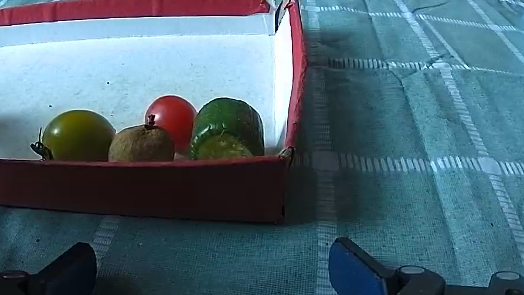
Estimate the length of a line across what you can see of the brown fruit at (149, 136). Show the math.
Physical size ≈ 2.5 cm
Edge pixels: (113, 138), (170, 136)
Size in pixels = √((170 - 113)² + (138 - 136)²) = 57 px
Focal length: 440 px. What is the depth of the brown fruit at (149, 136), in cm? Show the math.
Depth = focal length · physical size / size in pixels = 440 · 2.5 / 57 = 19.3 cm
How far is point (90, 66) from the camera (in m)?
0.30
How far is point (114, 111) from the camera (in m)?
0.25
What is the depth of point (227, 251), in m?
0.17
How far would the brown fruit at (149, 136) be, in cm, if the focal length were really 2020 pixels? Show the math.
Depth = focal length · physical size / size in pixels = 2020 · 2.5 / 57 = 88.6 cm
